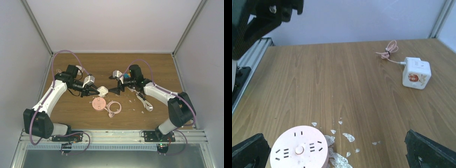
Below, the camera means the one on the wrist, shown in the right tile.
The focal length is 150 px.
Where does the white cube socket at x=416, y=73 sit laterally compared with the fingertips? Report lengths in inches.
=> I'd say 8 in to the right.
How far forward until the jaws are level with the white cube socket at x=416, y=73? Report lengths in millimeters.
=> Around 279 mm forward.
